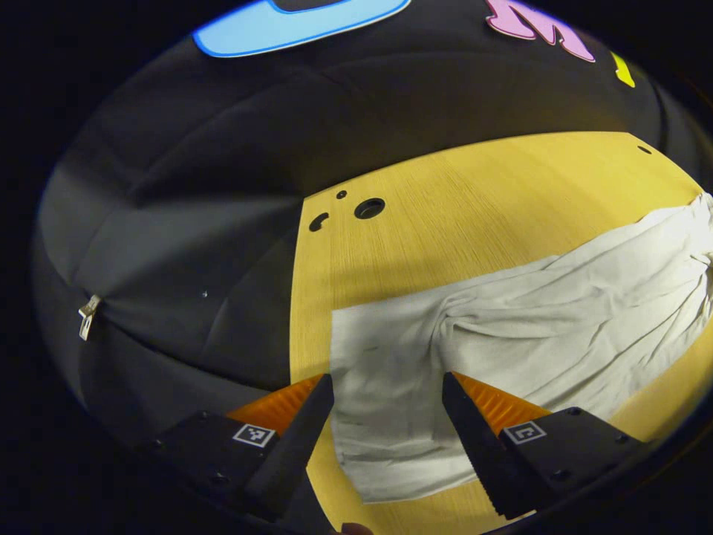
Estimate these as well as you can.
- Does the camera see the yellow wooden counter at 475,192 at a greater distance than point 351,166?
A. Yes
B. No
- B. No
